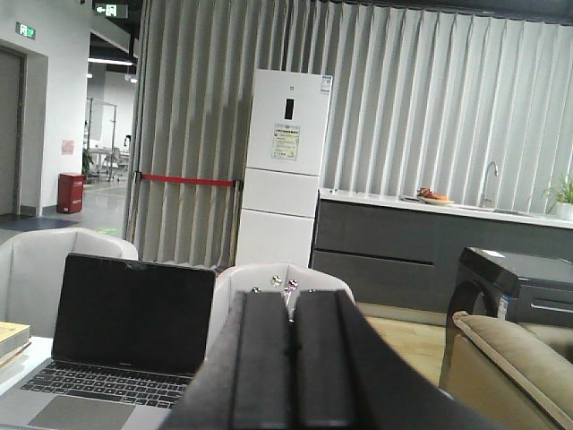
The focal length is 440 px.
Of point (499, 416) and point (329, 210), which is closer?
point (499, 416)

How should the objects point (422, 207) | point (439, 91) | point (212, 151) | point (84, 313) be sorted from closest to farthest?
1. point (84, 313)
2. point (422, 207)
3. point (439, 91)
4. point (212, 151)

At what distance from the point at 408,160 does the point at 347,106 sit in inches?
29.16

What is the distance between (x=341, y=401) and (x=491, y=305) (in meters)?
2.041

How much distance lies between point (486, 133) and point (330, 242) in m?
1.716

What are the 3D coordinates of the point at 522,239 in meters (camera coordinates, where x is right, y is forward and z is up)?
(1.820, 3.390, -0.266)

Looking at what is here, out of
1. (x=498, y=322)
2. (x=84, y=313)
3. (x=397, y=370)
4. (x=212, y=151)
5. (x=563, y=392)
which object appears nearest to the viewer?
(x=397, y=370)

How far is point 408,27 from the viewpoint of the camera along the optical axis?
3874 millimetres

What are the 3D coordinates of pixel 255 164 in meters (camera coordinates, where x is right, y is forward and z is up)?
(-0.217, 3.402, 0.312)

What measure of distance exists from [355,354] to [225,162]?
4148 millimetres

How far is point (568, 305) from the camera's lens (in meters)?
1.734

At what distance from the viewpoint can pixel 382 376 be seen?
81 millimetres

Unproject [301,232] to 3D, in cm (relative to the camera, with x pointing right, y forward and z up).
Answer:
(13.7, 342.3, -21.6)

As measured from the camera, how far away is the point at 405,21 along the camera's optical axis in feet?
12.706

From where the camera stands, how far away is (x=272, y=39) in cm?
400.1

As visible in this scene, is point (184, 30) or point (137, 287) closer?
point (137, 287)

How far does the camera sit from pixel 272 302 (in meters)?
0.111

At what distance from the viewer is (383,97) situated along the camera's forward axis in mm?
3957

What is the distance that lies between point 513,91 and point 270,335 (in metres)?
4.324

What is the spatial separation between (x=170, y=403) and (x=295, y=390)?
77.3cm

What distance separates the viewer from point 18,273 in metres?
1.222

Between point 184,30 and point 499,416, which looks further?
point 184,30

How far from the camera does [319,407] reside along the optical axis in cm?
7.9
